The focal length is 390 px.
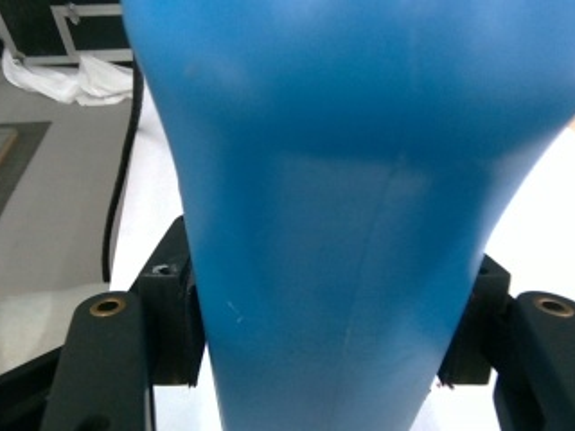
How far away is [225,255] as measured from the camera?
0.186 ft

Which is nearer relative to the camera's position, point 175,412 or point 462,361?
point 462,361

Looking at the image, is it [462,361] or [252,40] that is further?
[462,361]

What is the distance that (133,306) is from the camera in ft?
0.230

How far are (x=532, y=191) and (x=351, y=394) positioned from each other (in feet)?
1.271

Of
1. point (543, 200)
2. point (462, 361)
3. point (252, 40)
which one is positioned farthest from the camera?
point (543, 200)

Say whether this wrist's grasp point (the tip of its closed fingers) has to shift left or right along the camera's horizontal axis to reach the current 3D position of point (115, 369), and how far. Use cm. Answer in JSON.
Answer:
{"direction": "left", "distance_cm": 2.8}

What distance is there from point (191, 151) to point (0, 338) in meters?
0.451

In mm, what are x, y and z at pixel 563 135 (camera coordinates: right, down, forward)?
(314, -91, 457)

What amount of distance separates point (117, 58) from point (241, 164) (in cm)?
202.5

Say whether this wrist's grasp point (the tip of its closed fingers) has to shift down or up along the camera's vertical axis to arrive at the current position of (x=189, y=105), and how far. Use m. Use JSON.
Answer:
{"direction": "up", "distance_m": 0.019}

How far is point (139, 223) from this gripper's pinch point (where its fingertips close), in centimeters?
26.4

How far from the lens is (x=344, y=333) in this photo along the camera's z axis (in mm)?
63

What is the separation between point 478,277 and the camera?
0.079 metres

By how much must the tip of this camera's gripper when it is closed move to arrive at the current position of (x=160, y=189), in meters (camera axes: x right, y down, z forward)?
(-0.126, -0.032, 0.259)

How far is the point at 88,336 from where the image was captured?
0.202 feet

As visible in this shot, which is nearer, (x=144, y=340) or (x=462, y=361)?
(x=144, y=340)

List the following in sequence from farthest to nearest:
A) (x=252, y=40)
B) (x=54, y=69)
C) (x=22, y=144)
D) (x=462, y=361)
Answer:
(x=54, y=69)
(x=22, y=144)
(x=462, y=361)
(x=252, y=40)

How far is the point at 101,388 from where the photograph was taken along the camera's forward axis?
51 mm

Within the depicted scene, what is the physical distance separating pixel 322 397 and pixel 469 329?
3.3 centimetres

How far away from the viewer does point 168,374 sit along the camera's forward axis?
0.258 feet

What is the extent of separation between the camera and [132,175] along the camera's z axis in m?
0.387

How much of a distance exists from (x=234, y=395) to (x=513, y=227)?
341 mm

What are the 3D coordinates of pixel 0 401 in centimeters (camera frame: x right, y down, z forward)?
(-4.7, 3.1, 6.1)

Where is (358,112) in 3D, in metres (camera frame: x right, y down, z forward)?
(0.007, -0.010, 0.039)

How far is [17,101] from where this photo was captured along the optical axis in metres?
1.742

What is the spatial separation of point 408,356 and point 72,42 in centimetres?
208.6
